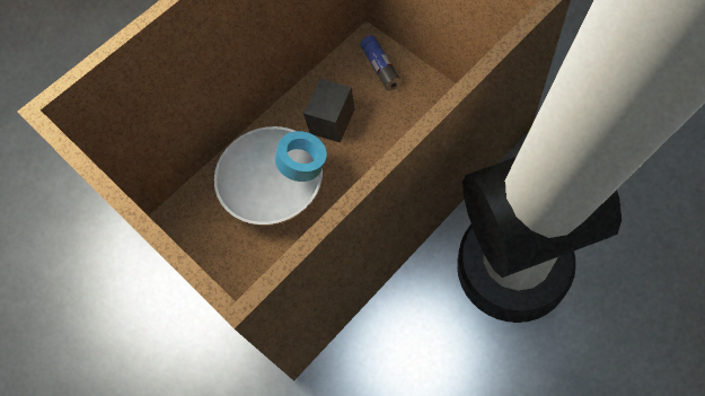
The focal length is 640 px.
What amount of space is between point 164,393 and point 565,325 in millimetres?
400

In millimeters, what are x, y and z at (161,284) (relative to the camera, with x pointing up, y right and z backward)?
(-91, -200, -682)

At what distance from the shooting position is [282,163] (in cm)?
65.0

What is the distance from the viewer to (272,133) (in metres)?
0.71

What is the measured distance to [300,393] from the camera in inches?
24.44

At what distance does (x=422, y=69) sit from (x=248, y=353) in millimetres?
380

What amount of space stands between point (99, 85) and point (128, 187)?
0.461ft

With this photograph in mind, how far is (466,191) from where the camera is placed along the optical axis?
52.4 cm

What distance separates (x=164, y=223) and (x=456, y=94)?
0.38 meters

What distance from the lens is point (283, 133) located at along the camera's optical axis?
711 millimetres

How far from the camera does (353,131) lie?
2.409 ft

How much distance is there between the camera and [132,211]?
472 millimetres

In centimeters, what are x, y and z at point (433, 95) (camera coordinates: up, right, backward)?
(12.0, 9.5, -74.4)

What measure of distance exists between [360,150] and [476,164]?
146mm

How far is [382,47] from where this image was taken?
78.0 cm

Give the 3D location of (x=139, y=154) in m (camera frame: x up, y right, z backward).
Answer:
(0.043, -0.209, -0.639)

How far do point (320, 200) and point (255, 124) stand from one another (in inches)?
5.02

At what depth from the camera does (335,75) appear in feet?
2.52
